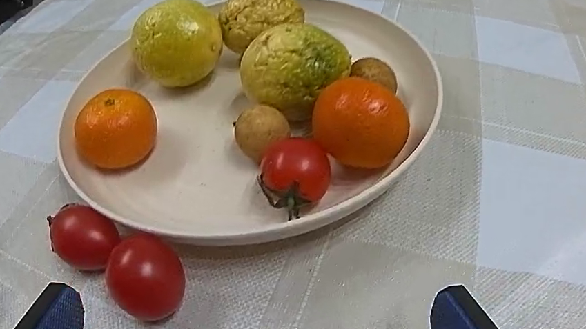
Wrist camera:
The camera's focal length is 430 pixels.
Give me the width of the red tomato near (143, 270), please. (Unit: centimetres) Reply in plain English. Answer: Edge to edge, the red tomato near (143, 270) spans 3.3 centimeters.
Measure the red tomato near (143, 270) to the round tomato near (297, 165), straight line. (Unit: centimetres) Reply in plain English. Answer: distance from the red tomato near (143, 270) to the round tomato near (297, 165) is roughly 7.4 centimeters
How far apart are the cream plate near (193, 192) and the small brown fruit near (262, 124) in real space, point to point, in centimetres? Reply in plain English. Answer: From the cream plate near (193, 192) to the small brown fruit near (262, 124) it is 4.8 centimeters.
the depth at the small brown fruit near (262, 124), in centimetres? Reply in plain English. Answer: The camera's distance to the small brown fruit near (262, 124) comes out to 19.8 centimeters.
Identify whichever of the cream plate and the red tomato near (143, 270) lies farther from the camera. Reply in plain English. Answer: Of the cream plate and the red tomato near (143, 270), the one sitting further away is the cream plate.
